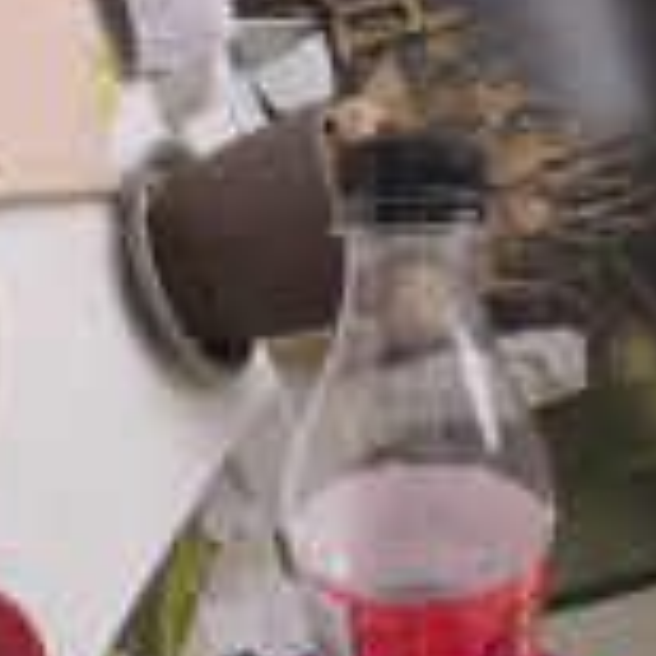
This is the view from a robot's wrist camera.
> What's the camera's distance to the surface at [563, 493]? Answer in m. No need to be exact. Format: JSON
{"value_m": 3.02}
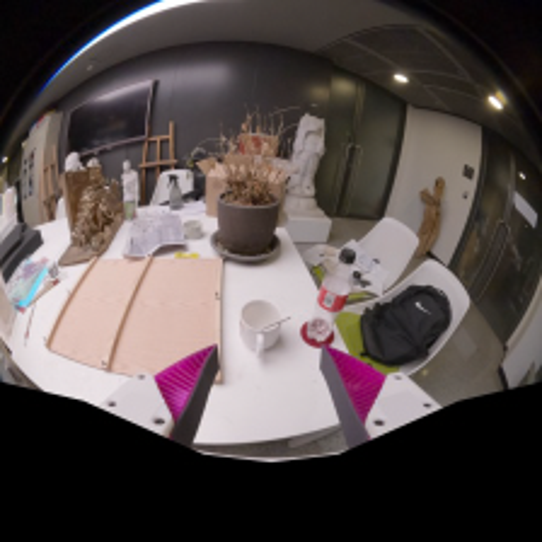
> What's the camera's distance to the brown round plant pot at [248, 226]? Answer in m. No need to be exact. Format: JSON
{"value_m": 0.67}
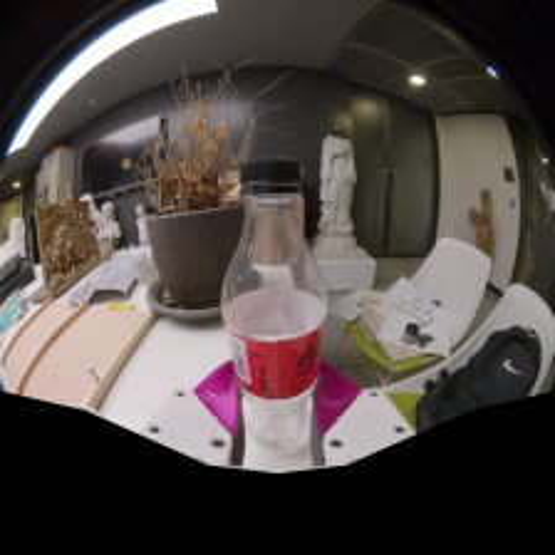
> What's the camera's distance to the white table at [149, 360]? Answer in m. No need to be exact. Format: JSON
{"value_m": 0.28}
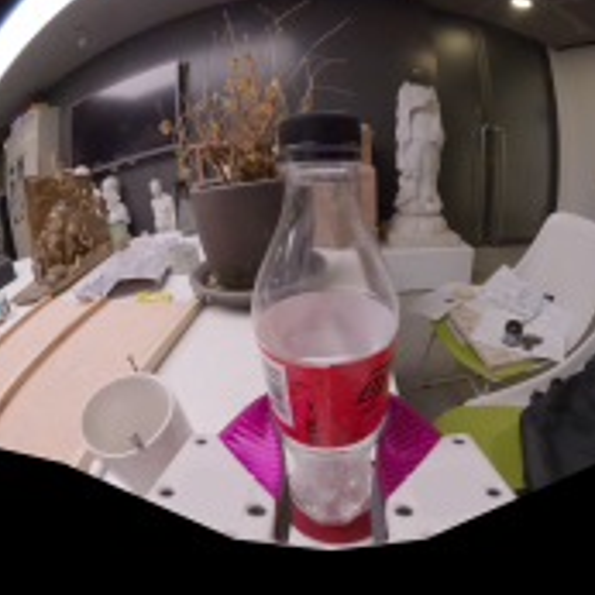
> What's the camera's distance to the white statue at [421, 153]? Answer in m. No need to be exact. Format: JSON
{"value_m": 1.82}
